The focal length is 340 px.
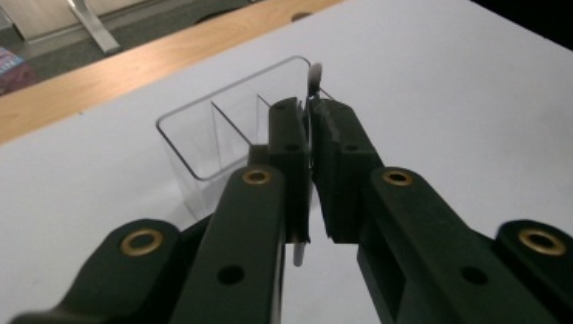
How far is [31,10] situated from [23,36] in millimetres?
213

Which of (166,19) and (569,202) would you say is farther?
(166,19)

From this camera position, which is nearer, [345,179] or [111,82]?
[345,179]

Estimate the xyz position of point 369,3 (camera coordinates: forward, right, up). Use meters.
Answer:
(0.527, 0.132, 0.251)

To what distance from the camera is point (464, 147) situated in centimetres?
36.3

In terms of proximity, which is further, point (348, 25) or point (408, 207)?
point (348, 25)

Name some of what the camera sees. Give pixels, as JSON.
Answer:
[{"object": "clear plastic box", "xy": [226, 133]}, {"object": "thin stick", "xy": [314, 77]}]

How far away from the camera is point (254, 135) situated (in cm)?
30.1

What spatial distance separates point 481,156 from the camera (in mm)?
357

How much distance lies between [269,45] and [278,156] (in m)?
0.390

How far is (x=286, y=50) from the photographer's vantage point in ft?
1.456

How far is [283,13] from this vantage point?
0.529m

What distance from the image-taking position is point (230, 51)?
433mm

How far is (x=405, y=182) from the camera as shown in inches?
3.08

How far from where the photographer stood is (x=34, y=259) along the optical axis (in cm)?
26.0

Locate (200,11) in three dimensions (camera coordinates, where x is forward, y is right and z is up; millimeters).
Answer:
(1617, -419, 731)

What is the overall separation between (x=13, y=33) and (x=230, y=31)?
1.397m

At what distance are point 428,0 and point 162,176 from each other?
0.504 meters
